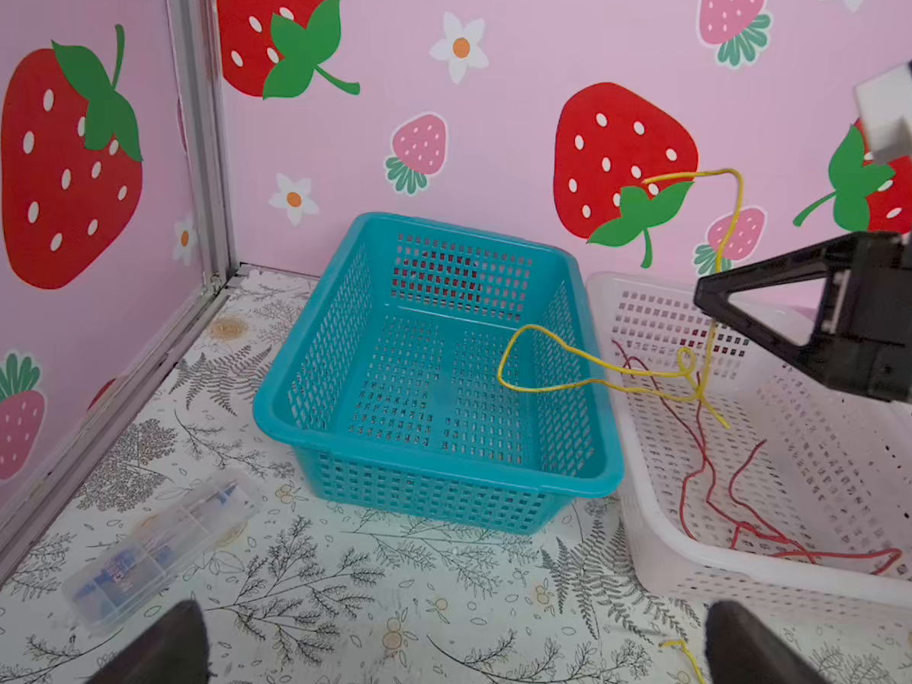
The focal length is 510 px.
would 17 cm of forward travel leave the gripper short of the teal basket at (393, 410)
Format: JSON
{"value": true}
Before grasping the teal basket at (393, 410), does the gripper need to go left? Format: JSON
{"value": true}
